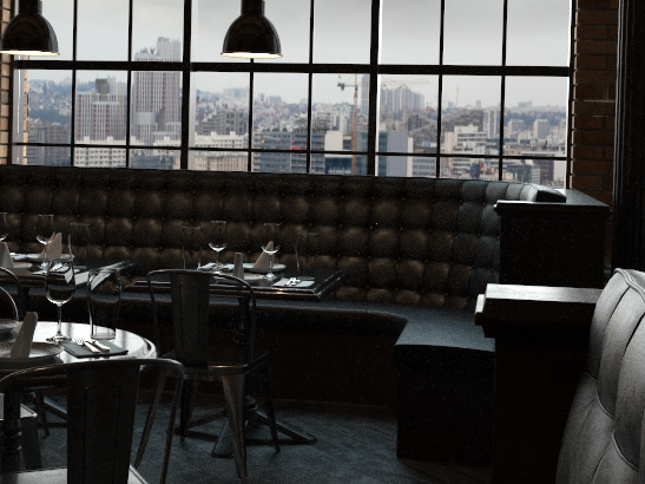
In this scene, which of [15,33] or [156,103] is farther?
[156,103]

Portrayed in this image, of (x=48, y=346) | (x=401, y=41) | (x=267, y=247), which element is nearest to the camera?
(x=48, y=346)

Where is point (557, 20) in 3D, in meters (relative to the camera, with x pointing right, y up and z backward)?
(1.45, 1.37, -6.40)

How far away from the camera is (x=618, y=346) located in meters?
1.15

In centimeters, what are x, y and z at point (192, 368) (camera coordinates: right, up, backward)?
(-53, -51, -430)

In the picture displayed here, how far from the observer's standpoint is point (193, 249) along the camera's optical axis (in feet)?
16.3

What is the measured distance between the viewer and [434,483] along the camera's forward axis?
4.36 m

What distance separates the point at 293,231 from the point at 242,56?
4.88 feet

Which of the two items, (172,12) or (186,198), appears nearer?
(186,198)

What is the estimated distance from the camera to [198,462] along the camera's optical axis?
4.56 meters

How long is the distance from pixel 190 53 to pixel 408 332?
2729 mm

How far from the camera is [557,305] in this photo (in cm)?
148

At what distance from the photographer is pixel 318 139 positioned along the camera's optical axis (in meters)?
6.71

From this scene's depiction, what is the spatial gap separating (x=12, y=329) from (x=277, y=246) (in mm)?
1700

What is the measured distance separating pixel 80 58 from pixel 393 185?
93.8 inches

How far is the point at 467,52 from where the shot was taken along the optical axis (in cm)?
651

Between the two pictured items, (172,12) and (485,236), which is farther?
(172,12)

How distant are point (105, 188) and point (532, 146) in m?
2.65

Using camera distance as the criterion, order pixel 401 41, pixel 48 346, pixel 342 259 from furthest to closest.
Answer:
pixel 401 41 → pixel 342 259 → pixel 48 346

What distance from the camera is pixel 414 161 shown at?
6.62 metres

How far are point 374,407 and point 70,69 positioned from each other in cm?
313

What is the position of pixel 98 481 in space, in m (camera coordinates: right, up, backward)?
(-0.53, -0.56, -2.51)

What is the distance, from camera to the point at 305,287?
453cm
